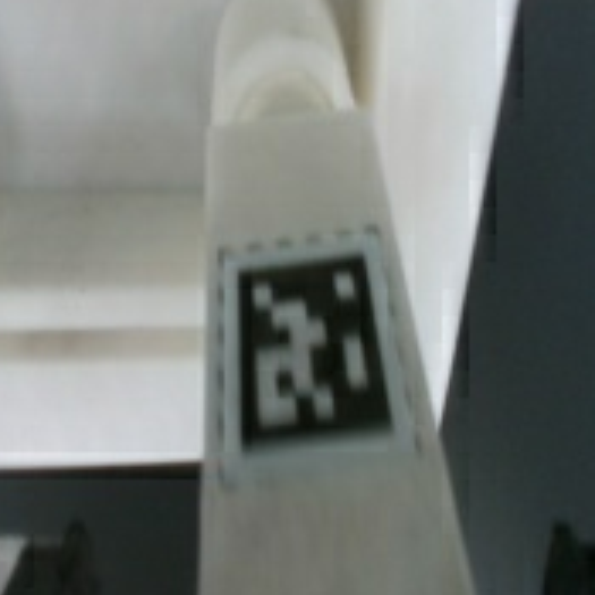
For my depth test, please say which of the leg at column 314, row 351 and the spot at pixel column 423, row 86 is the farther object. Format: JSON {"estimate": "spot at pixel column 423, row 86"}
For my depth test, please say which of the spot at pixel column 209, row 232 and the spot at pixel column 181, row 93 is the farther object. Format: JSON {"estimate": "spot at pixel column 181, row 93"}
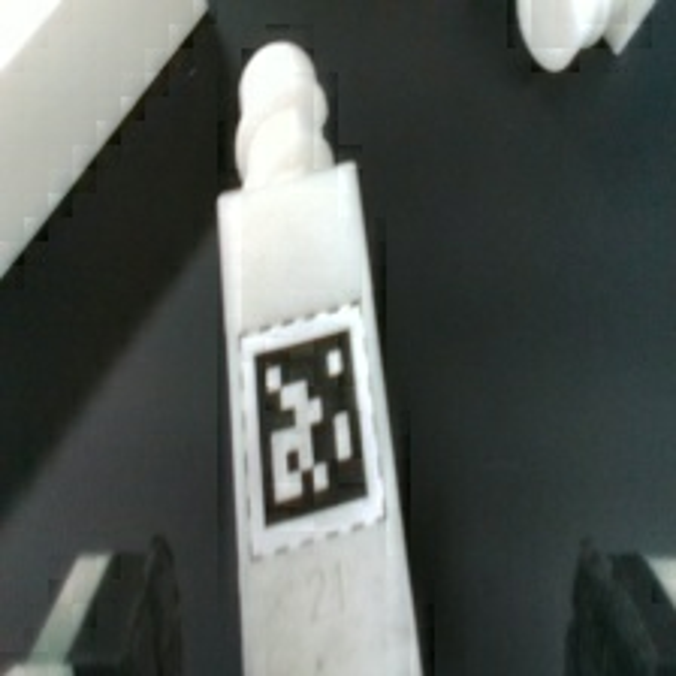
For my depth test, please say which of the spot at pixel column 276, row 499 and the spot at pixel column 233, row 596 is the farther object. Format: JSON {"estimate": "spot at pixel column 233, row 596"}
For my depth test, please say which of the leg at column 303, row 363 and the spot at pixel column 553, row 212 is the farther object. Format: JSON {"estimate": "spot at pixel column 553, row 212"}
